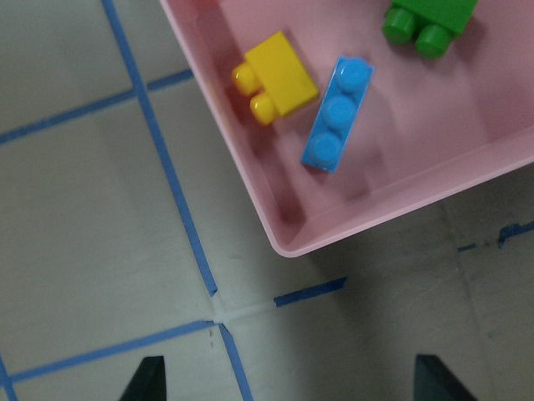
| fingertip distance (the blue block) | 23.2 cm. |
